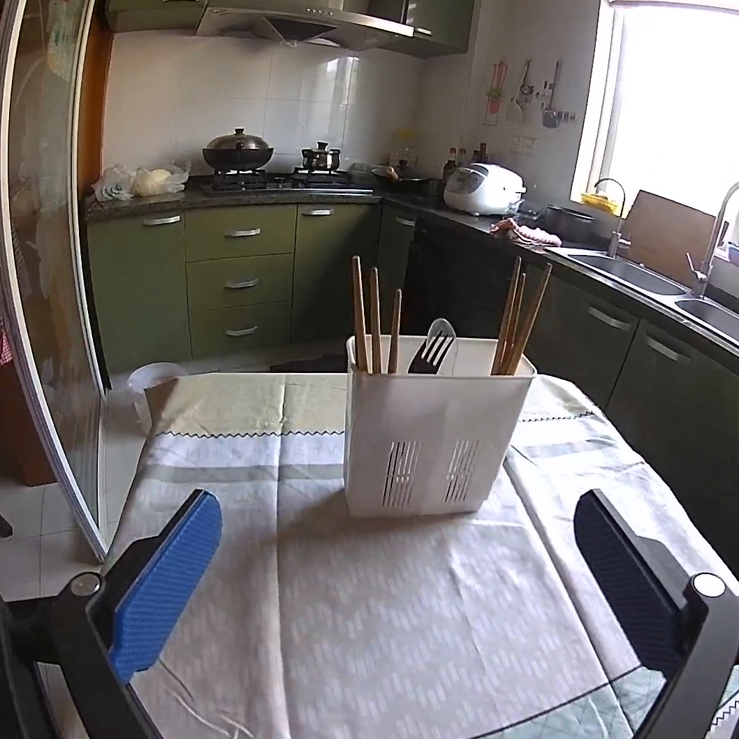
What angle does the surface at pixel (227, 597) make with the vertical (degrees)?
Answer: 90 deg.
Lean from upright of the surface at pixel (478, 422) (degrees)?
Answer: 1 deg.
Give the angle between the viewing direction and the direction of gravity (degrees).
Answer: 60 deg.
